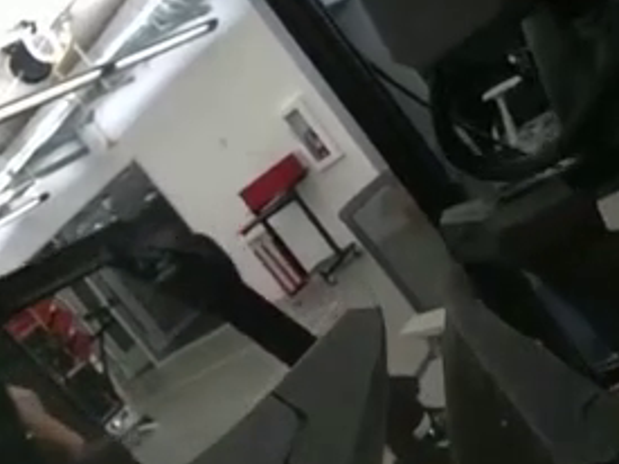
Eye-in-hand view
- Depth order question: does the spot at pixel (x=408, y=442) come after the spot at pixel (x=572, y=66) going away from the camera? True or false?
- True.
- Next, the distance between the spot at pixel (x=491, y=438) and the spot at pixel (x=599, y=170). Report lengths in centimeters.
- Approximately 22.3 centimetres.
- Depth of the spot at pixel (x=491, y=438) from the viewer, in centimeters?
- Approximately 7.8 centimetres.
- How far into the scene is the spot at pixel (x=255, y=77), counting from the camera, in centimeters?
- Approximately 565.7 centimetres.
